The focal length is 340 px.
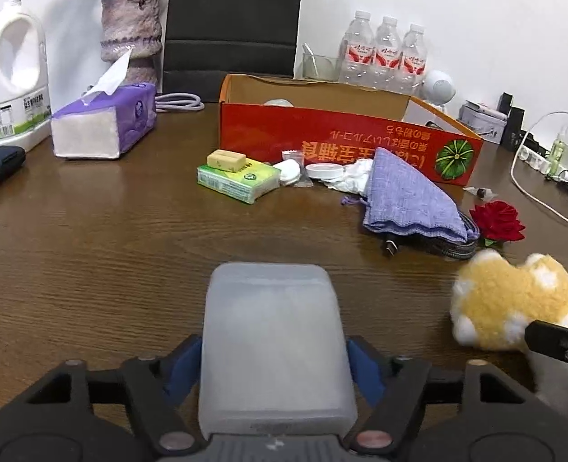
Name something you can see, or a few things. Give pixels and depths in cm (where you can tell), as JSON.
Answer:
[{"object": "red cardboard container", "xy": [323, 133], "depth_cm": 35.8}, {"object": "vase", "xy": [132, 33], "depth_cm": 52.8}, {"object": "purple tissue box", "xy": [102, 124], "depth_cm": 33.4}, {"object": "red rose", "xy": [497, 223], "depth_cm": 28.6}, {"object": "frosted white plastic box", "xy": [274, 318]}, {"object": "white jug", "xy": [16, 74], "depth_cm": 34.4}]

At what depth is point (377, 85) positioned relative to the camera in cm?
68.2

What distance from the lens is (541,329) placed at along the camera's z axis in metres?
0.14

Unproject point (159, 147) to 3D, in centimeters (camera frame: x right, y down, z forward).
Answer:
(-15.8, -10.9, 40.3)

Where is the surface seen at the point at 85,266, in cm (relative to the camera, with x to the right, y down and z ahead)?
(-14.3, 2.3, 21.3)

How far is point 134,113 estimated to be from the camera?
1.245 feet

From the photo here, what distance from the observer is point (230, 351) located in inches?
4.46

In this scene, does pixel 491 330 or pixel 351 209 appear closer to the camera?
pixel 491 330

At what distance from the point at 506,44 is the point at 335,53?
467 millimetres

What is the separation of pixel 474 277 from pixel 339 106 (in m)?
0.45

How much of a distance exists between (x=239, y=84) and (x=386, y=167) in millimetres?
324

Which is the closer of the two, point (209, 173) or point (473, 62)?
point (209, 173)

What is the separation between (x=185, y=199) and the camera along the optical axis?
0.30 m

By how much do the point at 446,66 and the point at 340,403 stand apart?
2.744 ft

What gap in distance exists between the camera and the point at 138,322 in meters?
0.18

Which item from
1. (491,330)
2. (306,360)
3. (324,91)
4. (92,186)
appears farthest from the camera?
(324,91)

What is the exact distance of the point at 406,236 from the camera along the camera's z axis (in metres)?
0.29

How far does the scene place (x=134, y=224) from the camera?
0.26 m
